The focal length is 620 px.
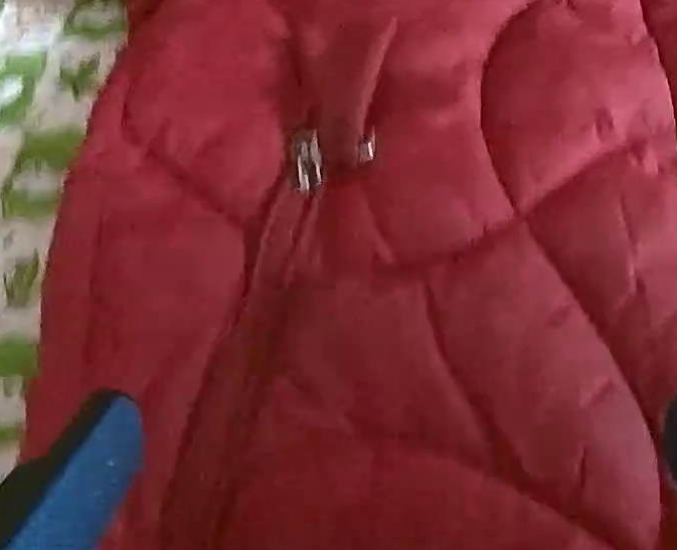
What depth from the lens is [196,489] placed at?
0.178m

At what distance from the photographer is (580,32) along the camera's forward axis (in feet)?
0.755

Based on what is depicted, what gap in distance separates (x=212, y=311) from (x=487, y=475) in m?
0.101

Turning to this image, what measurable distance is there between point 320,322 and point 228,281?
33mm

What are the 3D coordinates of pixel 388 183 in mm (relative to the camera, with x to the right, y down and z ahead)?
(17, -31, 210)

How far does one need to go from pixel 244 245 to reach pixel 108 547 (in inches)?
4.26

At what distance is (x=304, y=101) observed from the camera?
0.222m

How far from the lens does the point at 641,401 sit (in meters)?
0.192

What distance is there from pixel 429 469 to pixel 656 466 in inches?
3.24

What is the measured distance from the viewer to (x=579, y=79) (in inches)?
8.81

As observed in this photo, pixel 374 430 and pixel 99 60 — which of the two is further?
pixel 99 60

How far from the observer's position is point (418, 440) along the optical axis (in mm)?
186

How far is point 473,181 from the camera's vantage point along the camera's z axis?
21.0 centimetres

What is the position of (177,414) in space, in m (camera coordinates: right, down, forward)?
(-0.050, 0.044, 0.185)

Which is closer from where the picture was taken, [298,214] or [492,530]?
[492,530]

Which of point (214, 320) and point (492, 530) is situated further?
point (214, 320)

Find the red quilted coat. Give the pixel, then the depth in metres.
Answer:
(484, 210), 0.207 metres

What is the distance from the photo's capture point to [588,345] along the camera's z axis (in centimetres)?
19.5
